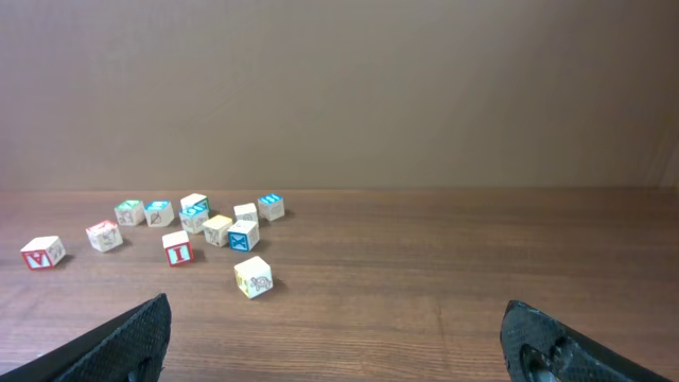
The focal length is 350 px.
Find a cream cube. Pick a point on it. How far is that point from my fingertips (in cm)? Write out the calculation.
Where the fingertips would meet: at (335, 316), depth ~ 9.5 cm
Cream cube: at (104, 237), depth ~ 46.9 cm
Forward = object depth - fingertip depth = 46.9 - 9.5 = 37.4 cm
Right of the fingertips ~ -31.9 cm
Down from the fingertips ~ 3.0 cm
Distance = sqrt(forward**2 + right**2 + down**2) = sqrt(37.4**2 + (-31.9)**2 + 3.0**2) = 49.2 cm
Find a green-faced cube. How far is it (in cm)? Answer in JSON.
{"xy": [131, 215], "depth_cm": 53.3}
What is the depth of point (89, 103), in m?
0.605
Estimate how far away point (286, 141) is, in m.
0.617
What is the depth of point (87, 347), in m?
0.065
